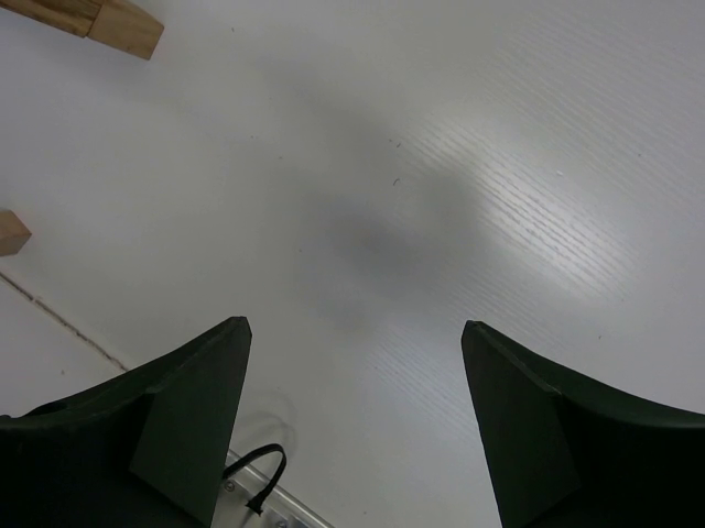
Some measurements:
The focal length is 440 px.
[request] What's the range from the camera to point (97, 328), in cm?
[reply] Around 40.1 centimetres.
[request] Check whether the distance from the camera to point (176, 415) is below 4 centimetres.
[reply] No.
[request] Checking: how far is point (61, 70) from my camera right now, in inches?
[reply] It's about 14.0 inches away.
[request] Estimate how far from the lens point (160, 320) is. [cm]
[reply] Somewhere near 38.5 centimetres.
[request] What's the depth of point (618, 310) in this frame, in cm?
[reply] Its depth is about 30.7 centimetres.
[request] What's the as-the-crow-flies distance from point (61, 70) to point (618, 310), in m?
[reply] Best guess: 0.478 metres.
